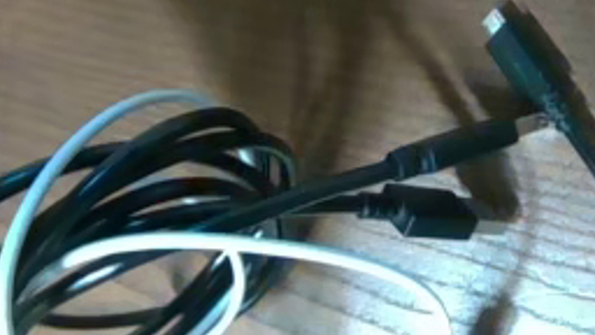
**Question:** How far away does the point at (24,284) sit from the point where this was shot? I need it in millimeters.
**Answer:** Around 156 millimeters.

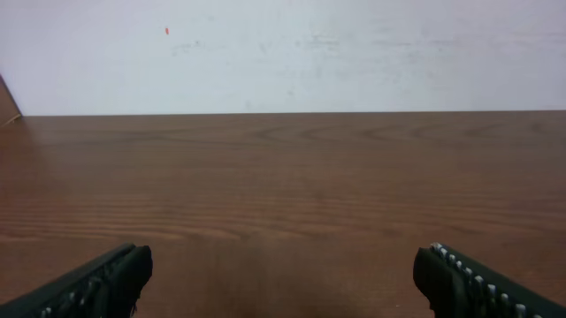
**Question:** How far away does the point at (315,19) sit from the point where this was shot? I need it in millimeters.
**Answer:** Around 516 millimeters.

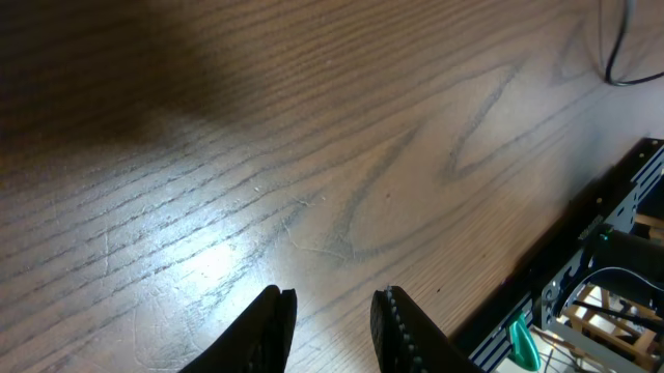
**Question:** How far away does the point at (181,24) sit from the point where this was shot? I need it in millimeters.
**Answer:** Around 124 millimeters.

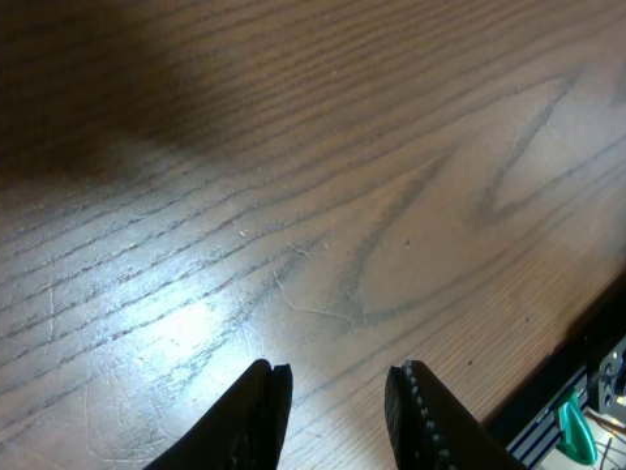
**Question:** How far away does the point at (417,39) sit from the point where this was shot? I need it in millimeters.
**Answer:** Around 175 millimeters.

